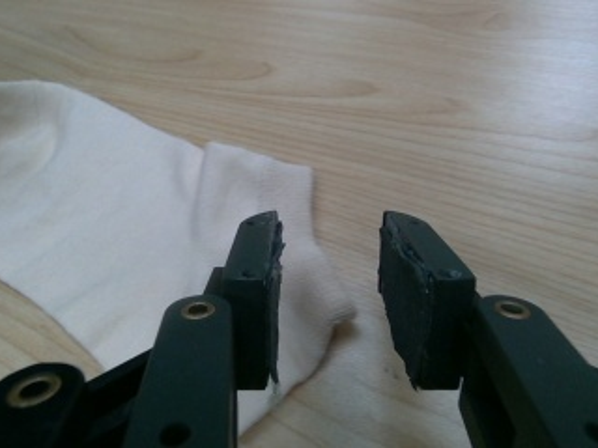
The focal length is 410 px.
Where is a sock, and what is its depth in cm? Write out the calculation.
Position in the image: (92, 224)
Edge pixels: (86, 350), (184, 142)
Size in the image = √((184 − 86)² + (350 − 142)²) = 230 px
True size ≈ 8.7 cm
Depth = focal length × true size ÷ size in the image = 410 × 8.7 ÷ 230 = 15.5 cm
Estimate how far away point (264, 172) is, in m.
0.144
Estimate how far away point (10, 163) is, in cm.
17.8
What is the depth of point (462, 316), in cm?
7.0
